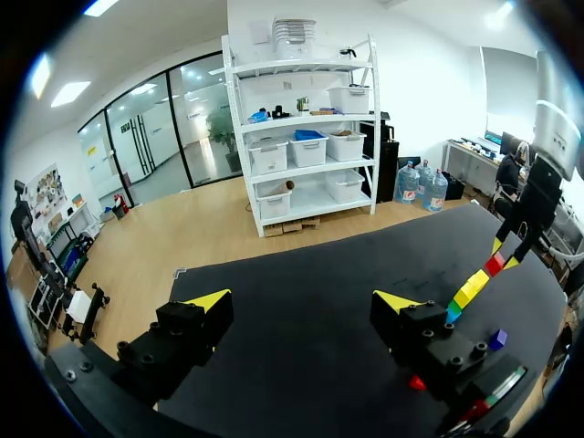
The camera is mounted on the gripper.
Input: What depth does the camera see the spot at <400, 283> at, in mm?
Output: Approx. 368 mm.
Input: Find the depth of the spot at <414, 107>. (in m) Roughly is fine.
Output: Approx. 1.65 m.
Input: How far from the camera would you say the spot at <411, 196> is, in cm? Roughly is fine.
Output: Approx. 184 cm.
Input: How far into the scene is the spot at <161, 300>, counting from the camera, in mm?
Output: Approx. 1109 mm.
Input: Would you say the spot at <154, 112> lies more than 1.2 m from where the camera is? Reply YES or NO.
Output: YES.
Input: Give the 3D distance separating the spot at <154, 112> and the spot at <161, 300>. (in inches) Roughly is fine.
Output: Approx. 107 in.
